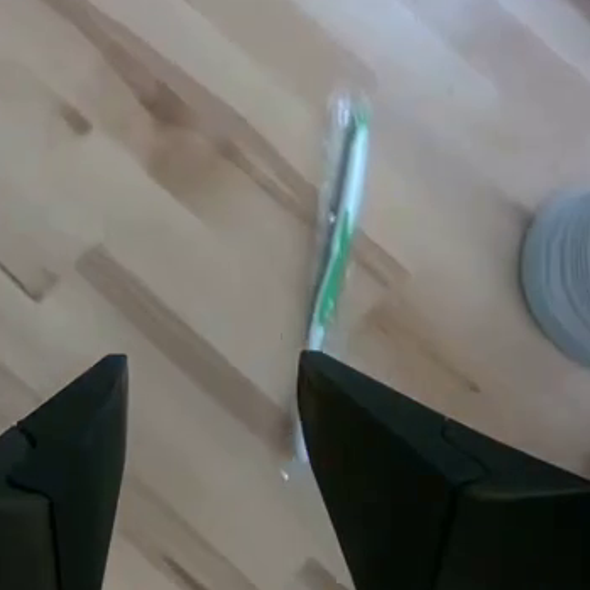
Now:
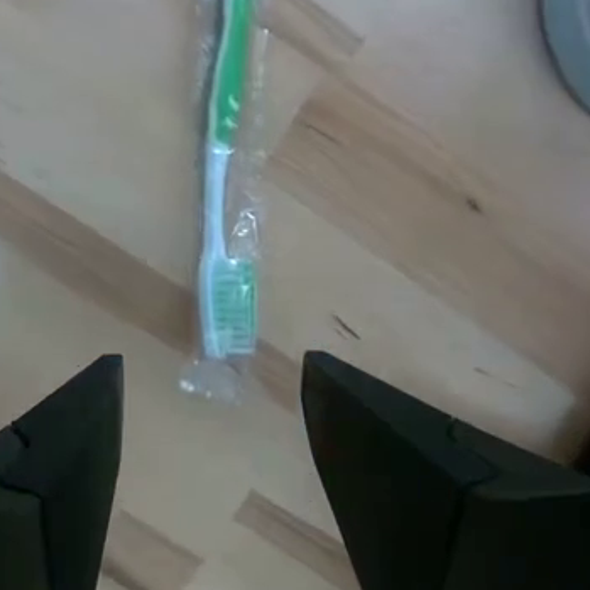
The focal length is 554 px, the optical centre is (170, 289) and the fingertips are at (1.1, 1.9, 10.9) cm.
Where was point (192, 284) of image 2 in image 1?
[290, 410]
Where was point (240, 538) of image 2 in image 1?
out of view
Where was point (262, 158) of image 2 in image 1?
[344, 341]
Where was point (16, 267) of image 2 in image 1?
[185, 386]
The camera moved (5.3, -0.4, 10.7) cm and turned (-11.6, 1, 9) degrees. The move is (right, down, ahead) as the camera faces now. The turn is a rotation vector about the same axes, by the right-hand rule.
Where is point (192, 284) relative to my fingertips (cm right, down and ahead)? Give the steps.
In image 1: (290, 410)
Lens distortion: small
Without the rotation = (290, 410) rotated by (11.6, -1, -9) degrees = (286, 277)
Disparity in x = 286 - 192 = 94 px
Pixels from centre = 286 - 170 = 116 px
Depth = (focal length · move right - pixels from centre · move ahead) / disparity = (554 · 5.3 - 116 · 10.7) / 94 = (2936.2 - 1241.2) / 94 = 1695 / 94 = 18.0 cm
Right of the camera = (x - centre x) · depth / focal length = (192 - 170) · 18.0 / 554 = 0.7 cm
Down from the camera = (y - centre y) · depth / focal length = (284 - 289) · 18.0 / 554 = -0.2 cm
From the fingertips = (right, down, depth) - fingertips = (0.7, -0.2, 18.0) - (1.1, 1.9, 10.9) = (-0.4, -2.1, 7.1) cm
If I closed now, would that point be between the fingertips? no
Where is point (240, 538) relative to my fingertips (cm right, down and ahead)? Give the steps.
In image 1: out of view, so can't triangulate
Depth by eye ≈ 18.5 cm
Right of the camera = (x - centre x) · depth / focal length = (240 - 170) · 18.5 / 554 = 2.3 cm
Down from the camera = (y - centre y) · depth / focal length = (538 - 289) · 18.5 / 554 = 8.3 cm
From the fingertips = (right, down, depth) - fingertips = (2.3, 8.3, 18.5) - (1.1, 1.9, 10.9) = (1.2, 6.4, 7.6) cm
If I closed now, would that point be between the fingertips? no
